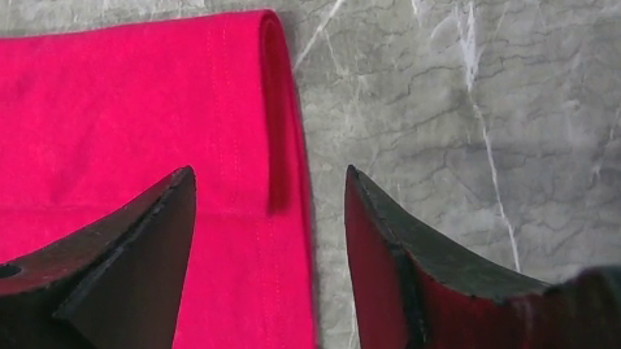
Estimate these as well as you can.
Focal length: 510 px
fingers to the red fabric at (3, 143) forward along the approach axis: 6.5 cm
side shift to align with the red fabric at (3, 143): Left 13.2 cm
